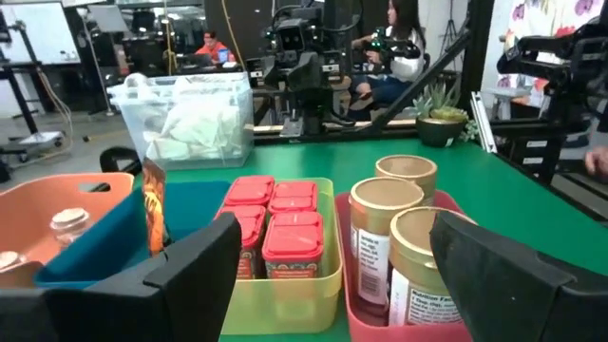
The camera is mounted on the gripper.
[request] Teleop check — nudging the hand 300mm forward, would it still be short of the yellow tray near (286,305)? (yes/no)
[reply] no
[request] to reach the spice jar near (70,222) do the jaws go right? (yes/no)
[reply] no
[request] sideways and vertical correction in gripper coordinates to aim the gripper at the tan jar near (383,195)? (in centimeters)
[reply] right: 5.5cm, down: 5.2cm
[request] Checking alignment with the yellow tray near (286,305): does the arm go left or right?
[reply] left
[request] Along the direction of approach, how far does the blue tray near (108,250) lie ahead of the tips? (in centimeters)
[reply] approximately 18.8cm
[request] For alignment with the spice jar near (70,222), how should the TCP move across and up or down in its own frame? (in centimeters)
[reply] left: 28.0cm, down: 11.5cm
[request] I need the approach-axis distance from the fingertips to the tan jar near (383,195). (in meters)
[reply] approximately 0.147m
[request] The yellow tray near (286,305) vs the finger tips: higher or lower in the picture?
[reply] lower
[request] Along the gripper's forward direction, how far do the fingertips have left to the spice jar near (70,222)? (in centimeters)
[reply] approximately 21.0cm
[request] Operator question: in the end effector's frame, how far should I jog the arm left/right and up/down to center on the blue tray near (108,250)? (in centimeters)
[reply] left: 22.7cm, down: 13.6cm
